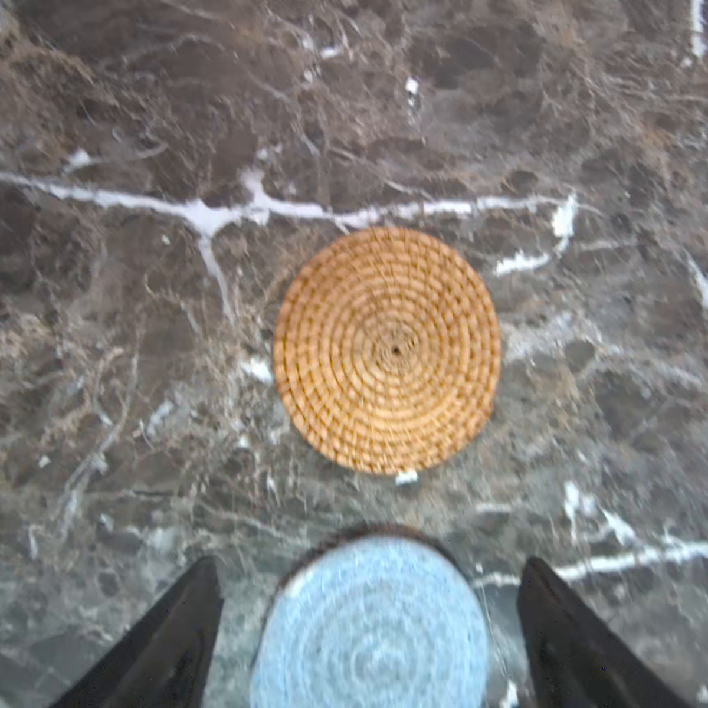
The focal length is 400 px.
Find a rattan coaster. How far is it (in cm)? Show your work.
Location: (387, 333)
Endpoints: (274, 350), (500, 350)
Size in the image = 500 - 274 = 226 px
Actual size ≈ 10.5 cm
Depth = focal length * actual size / size in the image = 400 * 10.5 / 226 = 18.6 cm
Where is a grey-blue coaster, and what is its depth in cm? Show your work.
Location: (375, 632)
Endpoints: (267, 622), (484, 622)
Size in the image = 484 - 267 = 217 px
Actual size ≈ 9.9 cm
Depth = focal length * actual size / size in the image = 400 * 9.9 / 217 = 18.2 cm
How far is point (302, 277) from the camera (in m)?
0.179
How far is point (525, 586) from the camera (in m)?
0.091
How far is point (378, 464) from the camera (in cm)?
18.1
